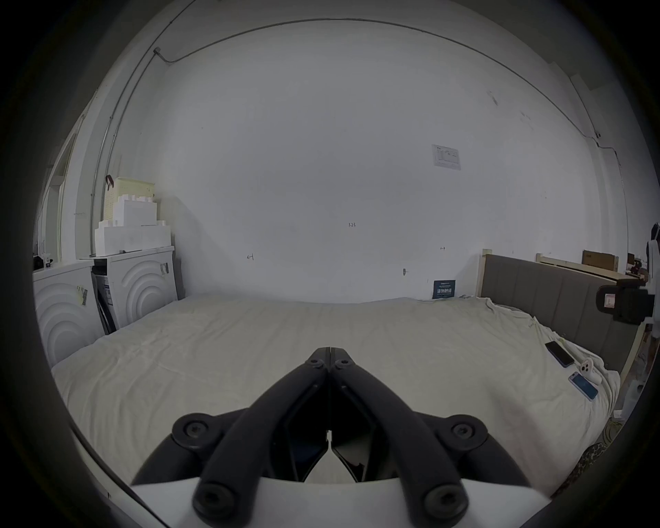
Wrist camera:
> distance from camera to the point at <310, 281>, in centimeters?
119.7
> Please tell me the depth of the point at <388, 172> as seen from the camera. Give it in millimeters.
1090
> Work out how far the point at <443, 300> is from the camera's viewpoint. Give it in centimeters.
108.3
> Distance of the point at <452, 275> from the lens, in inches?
46.1
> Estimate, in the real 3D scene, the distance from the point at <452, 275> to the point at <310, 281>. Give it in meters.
0.960
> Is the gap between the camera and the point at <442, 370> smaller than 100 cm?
Yes.
